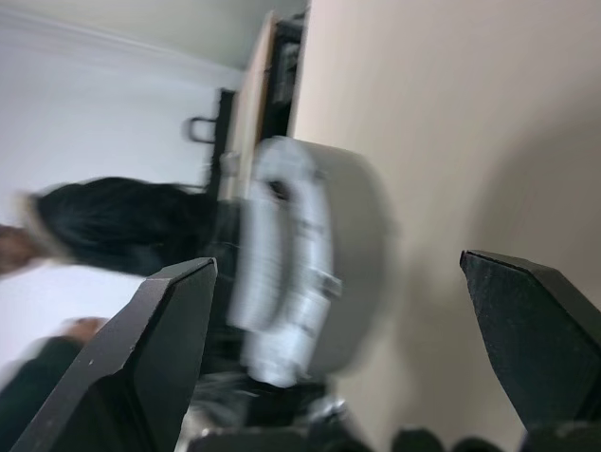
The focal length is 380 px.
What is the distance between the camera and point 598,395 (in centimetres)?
5.9

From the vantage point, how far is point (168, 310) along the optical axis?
0.069 metres

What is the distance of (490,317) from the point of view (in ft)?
0.297

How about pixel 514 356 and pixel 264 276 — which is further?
pixel 264 276

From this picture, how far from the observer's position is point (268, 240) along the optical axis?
11.7 centimetres

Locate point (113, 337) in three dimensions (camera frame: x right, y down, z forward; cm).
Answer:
(-3.2, 1.9, 6.2)

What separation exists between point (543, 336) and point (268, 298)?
0.074 metres

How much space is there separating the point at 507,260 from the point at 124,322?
0.277 feet

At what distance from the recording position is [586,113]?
5.33 inches

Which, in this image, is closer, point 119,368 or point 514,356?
point 119,368

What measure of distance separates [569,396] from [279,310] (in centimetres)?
7.7

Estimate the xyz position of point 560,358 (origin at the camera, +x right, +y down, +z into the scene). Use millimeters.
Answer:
(46, 24, 66)

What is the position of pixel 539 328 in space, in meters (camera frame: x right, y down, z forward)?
(0.046, 0.020, 0.072)

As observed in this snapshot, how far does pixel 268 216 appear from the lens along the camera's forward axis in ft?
0.397

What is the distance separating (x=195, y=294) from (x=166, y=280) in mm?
10

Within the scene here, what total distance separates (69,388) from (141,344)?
1.1cm

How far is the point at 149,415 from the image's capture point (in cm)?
6.1

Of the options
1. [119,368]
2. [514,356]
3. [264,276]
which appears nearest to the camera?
[119,368]

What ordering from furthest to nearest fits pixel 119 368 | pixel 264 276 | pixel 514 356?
pixel 264 276
pixel 514 356
pixel 119 368

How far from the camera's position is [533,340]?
2.90 inches

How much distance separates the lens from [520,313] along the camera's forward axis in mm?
78

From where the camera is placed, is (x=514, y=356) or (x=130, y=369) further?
(x=514, y=356)

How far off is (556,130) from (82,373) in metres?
0.170
